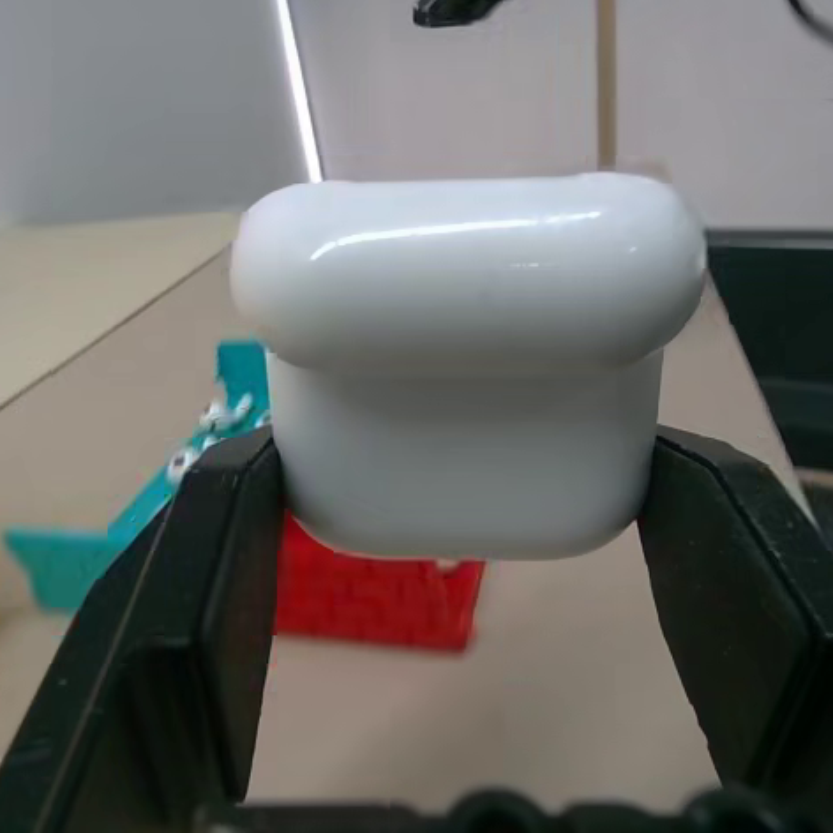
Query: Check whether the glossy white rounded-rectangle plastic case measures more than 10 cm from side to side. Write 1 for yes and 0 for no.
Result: 0
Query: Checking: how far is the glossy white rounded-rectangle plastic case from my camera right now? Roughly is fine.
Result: ~7 cm
